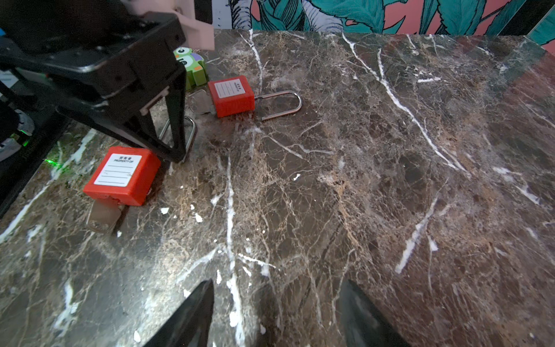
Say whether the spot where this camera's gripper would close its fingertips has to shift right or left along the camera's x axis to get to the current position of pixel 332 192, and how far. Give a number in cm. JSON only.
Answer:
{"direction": "right", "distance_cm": 5.5}

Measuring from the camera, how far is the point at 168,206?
0.173 metres

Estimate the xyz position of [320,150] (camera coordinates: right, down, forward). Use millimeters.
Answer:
(49, -28, 210)

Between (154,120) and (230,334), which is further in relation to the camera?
(154,120)

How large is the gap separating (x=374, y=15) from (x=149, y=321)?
1.782 feet

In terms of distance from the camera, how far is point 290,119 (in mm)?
233

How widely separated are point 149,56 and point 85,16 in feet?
0.096

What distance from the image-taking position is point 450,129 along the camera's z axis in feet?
0.764

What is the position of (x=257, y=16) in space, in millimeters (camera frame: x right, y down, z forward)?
(-34, -294, 381)

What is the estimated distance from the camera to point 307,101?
251mm

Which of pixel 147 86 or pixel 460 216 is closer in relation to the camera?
pixel 147 86

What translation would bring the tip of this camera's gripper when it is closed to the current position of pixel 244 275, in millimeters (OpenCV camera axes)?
(-22, 18, 53)

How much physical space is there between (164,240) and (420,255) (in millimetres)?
207

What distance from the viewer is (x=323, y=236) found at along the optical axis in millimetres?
164

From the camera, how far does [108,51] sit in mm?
95

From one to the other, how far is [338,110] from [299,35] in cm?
18.3

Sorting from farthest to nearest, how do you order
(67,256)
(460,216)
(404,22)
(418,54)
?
(404,22) → (418,54) → (460,216) → (67,256)

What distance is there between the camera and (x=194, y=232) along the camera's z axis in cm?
16.2

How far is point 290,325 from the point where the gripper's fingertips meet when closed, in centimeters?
5.8

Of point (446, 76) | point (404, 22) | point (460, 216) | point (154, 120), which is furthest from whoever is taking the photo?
point (404, 22)

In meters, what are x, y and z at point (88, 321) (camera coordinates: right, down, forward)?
(-0.125, 0.089, 0.130)

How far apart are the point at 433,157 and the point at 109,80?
27.7 centimetres

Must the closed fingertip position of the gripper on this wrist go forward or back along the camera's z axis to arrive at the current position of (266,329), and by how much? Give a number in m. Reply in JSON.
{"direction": "forward", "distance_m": 0.037}

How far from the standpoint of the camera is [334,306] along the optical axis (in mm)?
139

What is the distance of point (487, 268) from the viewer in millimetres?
155

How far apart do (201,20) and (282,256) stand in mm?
202

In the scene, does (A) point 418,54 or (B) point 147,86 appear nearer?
(B) point 147,86
